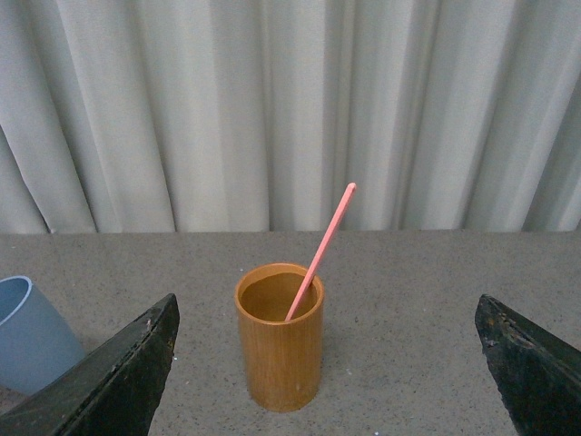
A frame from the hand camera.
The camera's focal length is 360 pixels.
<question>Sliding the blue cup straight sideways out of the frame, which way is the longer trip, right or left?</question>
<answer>right</answer>
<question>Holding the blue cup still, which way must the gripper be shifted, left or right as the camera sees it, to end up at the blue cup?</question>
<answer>left</answer>
